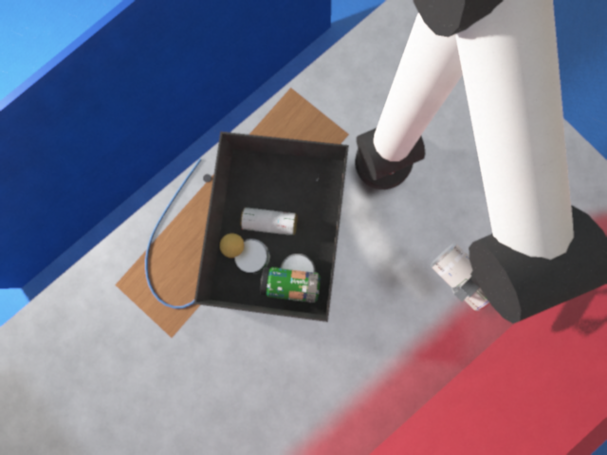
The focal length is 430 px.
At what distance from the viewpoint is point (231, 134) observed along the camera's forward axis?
0.993m

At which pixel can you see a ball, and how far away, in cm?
(231,245), 98.9 cm

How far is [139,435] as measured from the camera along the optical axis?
3.402 ft

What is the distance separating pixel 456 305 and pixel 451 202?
254 millimetres

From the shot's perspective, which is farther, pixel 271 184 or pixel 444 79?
pixel 271 184

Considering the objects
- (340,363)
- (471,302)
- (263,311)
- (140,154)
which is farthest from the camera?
(140,154)

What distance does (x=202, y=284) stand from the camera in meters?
0.983

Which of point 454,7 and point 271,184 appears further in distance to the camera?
point 271,184

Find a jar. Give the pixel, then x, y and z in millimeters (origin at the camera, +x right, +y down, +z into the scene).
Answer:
(290, 284), at (-29, 128, 955)

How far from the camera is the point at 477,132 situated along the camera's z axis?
451 mm

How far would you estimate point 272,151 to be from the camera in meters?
1.086

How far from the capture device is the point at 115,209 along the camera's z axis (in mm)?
1795

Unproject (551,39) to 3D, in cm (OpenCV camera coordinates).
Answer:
(22.2, -16.9, 38.3)

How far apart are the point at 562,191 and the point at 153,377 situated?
97.1cm

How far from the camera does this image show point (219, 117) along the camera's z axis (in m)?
1.790

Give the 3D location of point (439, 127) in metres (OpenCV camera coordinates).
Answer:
(0.347, -0.255, 1.091)

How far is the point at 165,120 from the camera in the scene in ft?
5.020

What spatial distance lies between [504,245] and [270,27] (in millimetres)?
1308

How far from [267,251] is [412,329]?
0.397 m

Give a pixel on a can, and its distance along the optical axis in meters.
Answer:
[268, 221], 1.028 meters
